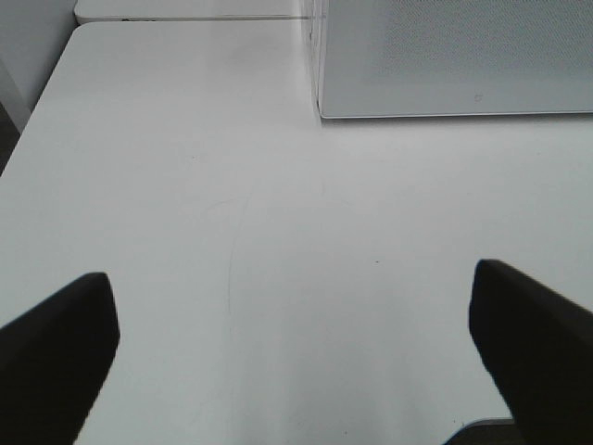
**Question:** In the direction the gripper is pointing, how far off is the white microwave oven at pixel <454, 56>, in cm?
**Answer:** Approx. 39.5 cm.

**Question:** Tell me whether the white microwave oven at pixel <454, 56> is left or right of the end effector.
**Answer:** For the white microwave oven at pixel <454, 56>, it's right.

